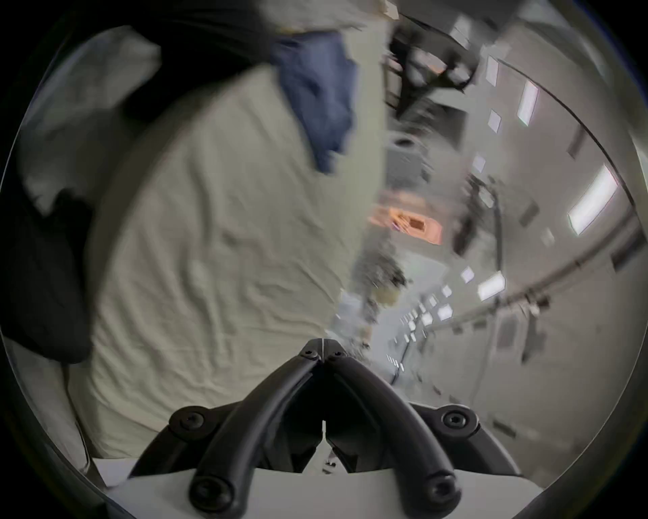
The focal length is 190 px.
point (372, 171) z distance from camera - 70.6 cm
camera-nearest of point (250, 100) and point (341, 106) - point (250, 100)
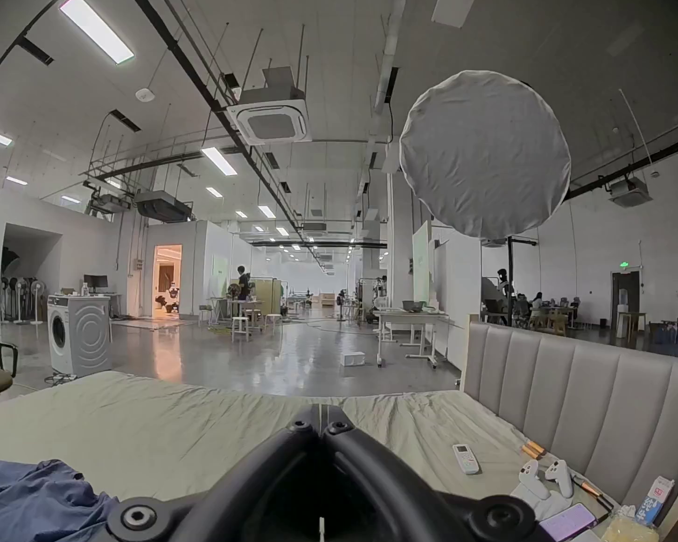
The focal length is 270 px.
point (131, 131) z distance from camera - 508.4 cm
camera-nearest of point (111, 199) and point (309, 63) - point (309, 63)
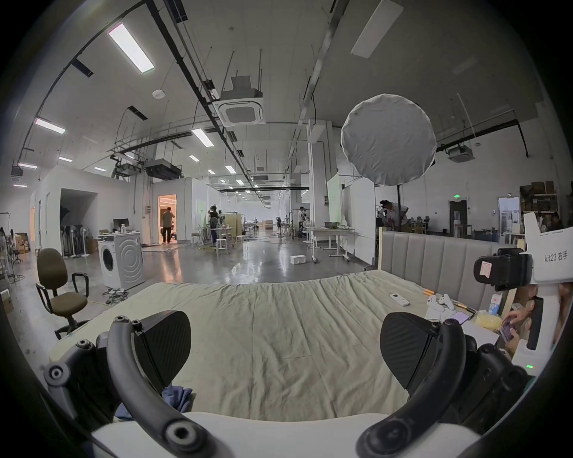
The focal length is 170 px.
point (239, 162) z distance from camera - 708.9 cm
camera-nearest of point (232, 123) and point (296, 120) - point (232, 123)
